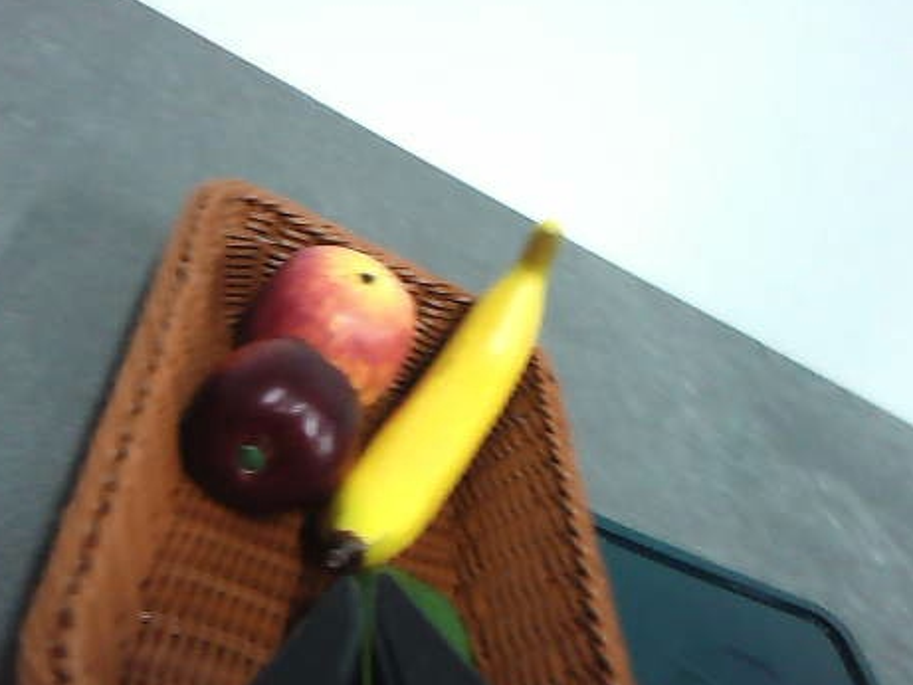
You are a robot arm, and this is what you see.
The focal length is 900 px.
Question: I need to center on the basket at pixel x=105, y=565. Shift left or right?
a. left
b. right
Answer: a.

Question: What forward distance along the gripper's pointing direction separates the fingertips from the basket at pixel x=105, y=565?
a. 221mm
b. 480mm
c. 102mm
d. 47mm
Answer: c.

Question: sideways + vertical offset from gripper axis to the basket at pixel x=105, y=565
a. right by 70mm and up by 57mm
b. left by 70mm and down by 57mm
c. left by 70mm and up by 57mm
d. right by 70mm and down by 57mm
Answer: b.

